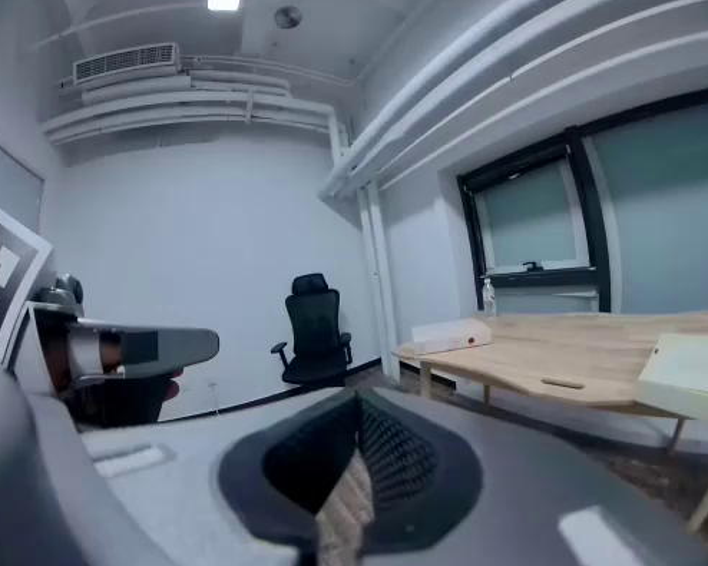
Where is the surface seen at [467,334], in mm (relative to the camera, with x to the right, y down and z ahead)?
(465, 211, 810)

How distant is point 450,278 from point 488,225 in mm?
558

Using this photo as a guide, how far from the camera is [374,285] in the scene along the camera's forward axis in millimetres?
2158

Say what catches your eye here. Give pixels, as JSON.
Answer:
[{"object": "folder", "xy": [694, 363]}]

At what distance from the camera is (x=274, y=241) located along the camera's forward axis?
6.742 ft

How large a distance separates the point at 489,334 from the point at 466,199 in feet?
4.197

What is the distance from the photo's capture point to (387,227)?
2203 mm

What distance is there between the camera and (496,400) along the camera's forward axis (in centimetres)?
135.0

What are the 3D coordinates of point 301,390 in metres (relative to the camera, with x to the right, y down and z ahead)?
(-0.532, 1.090, 2.037)

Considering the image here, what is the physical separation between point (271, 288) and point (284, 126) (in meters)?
1.878

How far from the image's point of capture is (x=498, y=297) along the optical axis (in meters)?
1.557

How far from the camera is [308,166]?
226.0 centimetres

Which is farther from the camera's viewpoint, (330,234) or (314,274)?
(330,234)

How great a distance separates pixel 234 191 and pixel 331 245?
1147 millimetres

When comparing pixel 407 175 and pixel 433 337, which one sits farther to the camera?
pixel 407 175

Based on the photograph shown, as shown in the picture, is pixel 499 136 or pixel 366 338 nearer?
pixel 499 136

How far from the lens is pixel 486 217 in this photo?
5.112ft

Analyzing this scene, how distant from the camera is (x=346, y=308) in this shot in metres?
2.373
